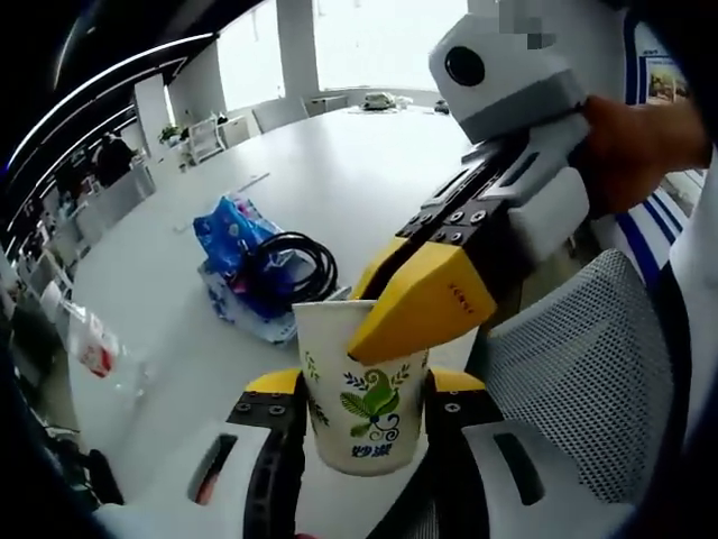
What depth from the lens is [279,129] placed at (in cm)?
107.3

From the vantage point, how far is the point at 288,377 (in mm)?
96

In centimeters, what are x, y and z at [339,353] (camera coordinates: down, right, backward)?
(3.2, -1.0, -8.3)

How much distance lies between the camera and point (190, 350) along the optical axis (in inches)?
8.30

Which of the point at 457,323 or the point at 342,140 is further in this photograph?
the point at 342,140

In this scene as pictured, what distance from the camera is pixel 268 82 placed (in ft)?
8.093

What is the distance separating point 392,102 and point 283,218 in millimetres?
1569

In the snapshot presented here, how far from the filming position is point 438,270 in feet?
0.201

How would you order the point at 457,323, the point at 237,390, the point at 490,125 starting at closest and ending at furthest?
the point at 457,323
the point at 490,125
the point at 237,390

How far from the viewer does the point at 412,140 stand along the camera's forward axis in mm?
708

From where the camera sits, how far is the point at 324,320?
0.279 feet

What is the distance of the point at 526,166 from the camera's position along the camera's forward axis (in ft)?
0.215

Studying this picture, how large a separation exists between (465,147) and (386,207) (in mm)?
502

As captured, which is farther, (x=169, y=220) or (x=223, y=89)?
(x=223, y=89)

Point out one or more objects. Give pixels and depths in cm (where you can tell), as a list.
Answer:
- table (370, 168): 52.4 cm
- blue packet (233, 230): 27.5 cm
- grey mesh chair (578, 371)
- paper cup (361, 387): 8.0 cm

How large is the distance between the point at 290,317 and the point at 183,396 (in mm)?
161

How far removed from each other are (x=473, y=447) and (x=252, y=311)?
0.821ft

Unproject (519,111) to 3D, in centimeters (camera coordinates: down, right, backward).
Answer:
(-7.2, 7.1, -7.4)
